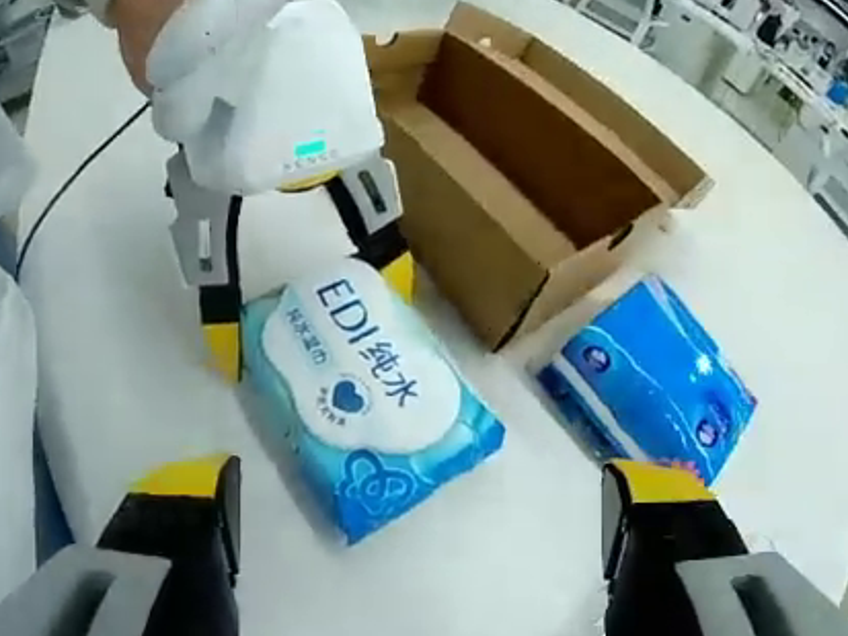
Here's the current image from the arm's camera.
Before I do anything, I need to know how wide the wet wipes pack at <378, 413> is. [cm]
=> around 8.9 centimetres
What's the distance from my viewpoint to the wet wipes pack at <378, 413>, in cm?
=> around 18.5 centimetres
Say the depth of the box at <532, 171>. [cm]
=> around 38.0 centimetres
